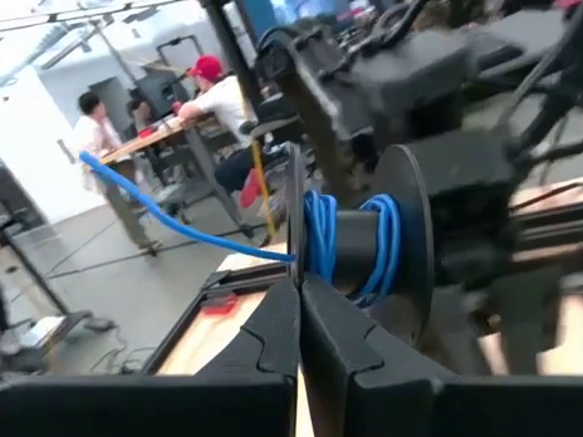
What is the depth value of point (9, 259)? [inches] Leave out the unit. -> 95.5
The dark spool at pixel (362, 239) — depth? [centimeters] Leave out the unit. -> 14.4
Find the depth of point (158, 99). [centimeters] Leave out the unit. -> 347.9
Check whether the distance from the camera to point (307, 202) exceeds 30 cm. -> no
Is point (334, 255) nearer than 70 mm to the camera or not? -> no
